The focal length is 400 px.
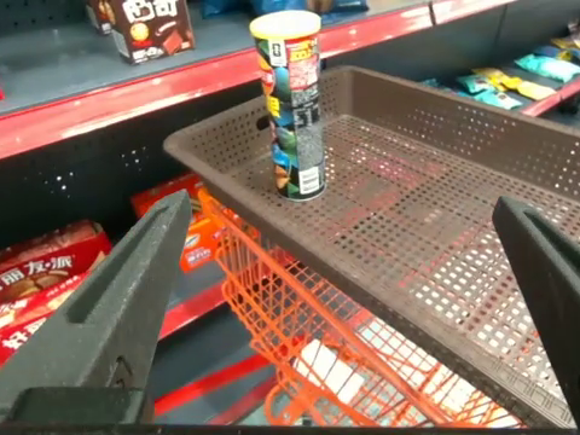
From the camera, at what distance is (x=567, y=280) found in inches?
3.29

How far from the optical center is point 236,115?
20.35 inches

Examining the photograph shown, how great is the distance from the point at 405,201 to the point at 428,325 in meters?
0.225

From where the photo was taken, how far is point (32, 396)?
6.2 cm

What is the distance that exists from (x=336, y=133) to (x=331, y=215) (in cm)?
17.7

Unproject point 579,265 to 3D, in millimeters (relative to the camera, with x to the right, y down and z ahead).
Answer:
(69, 11, 88)

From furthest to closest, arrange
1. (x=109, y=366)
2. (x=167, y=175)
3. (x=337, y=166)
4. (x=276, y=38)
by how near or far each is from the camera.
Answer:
(x=167, y=175), (x=337, y=166), (x=276, y=38), (x=109, y=366)

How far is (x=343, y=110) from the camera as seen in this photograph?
2.047ft

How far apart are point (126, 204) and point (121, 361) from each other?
0.783 m

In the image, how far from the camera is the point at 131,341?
0.274 feet

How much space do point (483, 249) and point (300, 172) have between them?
0.221 meters

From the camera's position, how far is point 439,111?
1.709 ft

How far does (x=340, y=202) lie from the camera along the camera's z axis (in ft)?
1.567

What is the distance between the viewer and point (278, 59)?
1.243 feet

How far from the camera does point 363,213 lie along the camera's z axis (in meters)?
0.460

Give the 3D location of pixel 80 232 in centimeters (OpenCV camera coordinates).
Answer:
(-35.7, 2.6, 69.5)

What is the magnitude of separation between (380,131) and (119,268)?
1.772ft

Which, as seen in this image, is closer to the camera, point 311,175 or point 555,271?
point 555,271

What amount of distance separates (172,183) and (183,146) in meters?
0.279

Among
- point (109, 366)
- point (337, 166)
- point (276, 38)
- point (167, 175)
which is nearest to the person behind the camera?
point (109, 366)

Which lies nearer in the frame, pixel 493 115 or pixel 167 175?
pixel 493 115

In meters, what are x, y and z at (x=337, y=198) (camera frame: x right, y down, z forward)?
(0.059, -0.023, 0.482)

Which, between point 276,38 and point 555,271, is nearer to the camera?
point 555,271
